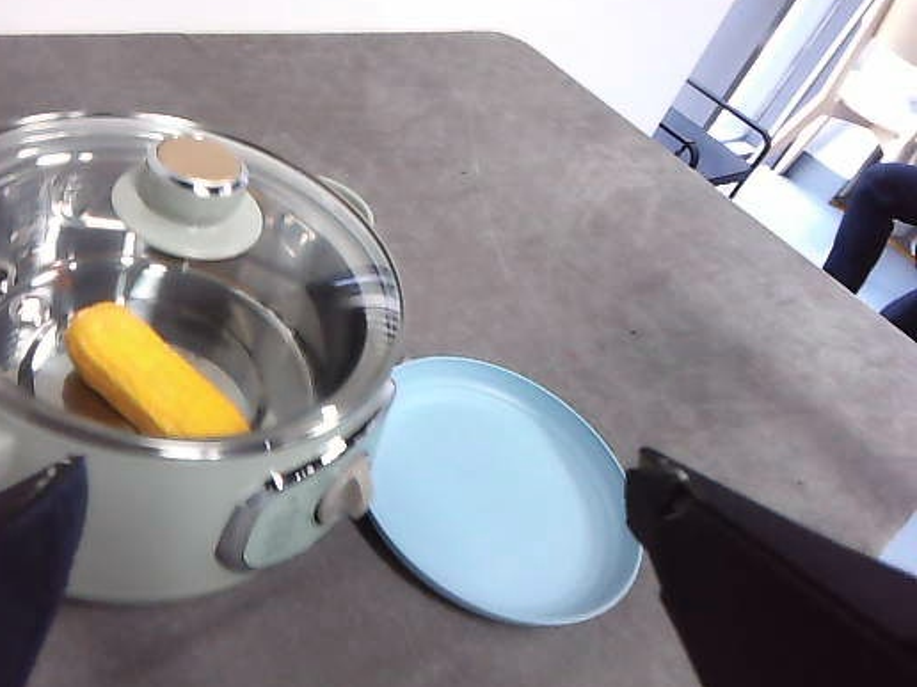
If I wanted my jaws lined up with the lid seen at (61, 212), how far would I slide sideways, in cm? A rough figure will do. left: 16 centimeters
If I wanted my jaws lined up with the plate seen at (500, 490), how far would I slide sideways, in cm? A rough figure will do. right: 9 centimeters
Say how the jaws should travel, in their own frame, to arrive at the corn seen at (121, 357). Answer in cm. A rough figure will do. left: 12 centimeters; down: 9 centimeters; forward: 26 centimeters
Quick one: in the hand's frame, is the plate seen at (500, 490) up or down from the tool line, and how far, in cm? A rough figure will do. down: 22 centimeters
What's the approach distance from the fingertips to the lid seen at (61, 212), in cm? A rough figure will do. 31 centimeters
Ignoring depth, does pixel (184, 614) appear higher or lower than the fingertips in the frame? lower
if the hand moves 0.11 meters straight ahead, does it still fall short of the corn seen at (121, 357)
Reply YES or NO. YES
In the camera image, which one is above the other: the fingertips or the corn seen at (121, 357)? the corn seen at (121, 357)
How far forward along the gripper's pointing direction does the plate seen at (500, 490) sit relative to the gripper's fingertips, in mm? 340 millimeters
